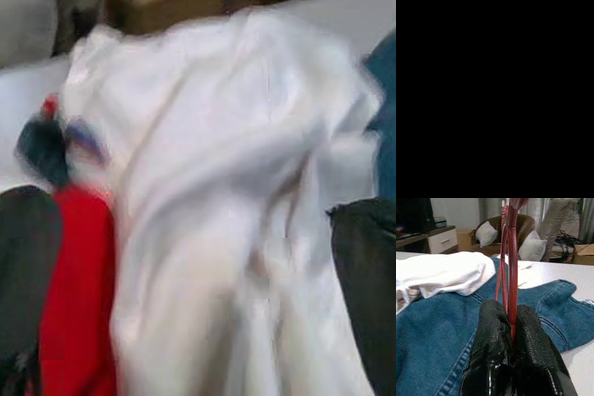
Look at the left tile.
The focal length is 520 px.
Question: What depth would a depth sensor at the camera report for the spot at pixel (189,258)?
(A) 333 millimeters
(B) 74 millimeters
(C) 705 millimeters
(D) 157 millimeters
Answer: D

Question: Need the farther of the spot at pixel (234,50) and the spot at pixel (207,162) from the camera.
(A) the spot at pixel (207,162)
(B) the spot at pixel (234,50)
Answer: B

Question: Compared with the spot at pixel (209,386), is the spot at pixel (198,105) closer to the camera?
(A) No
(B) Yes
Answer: A

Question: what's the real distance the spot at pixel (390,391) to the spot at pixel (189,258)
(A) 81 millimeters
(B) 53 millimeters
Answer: A

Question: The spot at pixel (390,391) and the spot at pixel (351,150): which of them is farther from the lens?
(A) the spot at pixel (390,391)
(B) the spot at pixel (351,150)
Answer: B

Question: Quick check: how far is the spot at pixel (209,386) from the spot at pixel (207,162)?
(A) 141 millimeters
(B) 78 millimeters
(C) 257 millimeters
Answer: B

